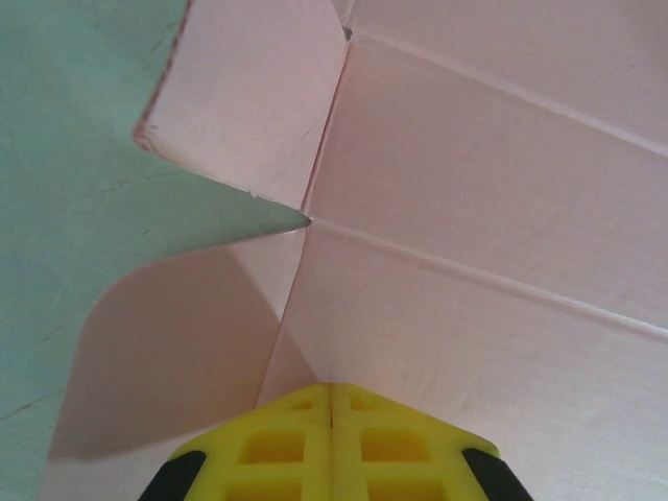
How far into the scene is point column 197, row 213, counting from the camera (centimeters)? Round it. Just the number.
9
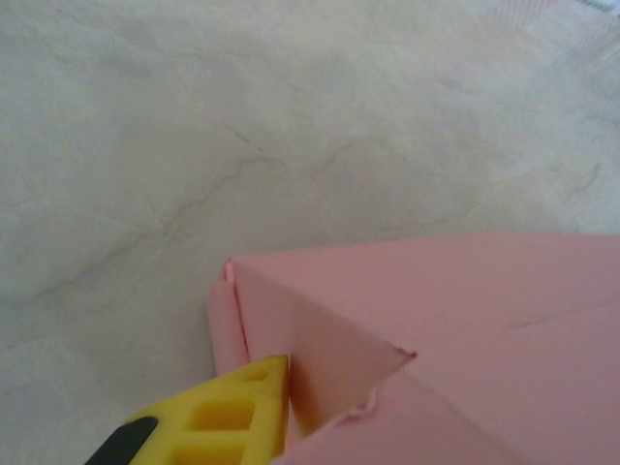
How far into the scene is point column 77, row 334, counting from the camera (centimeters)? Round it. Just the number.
15
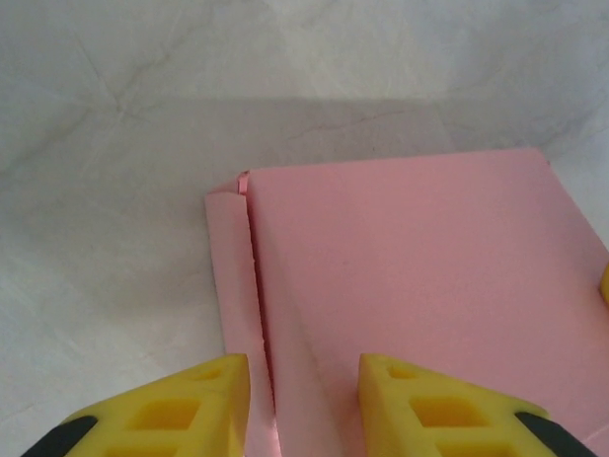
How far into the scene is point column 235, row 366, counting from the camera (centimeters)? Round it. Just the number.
8
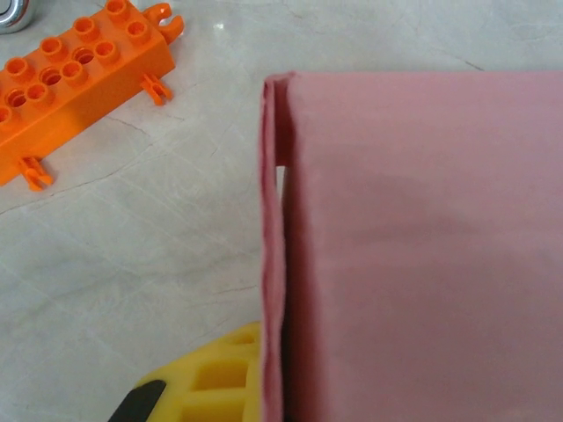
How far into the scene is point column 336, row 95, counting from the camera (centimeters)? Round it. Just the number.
15
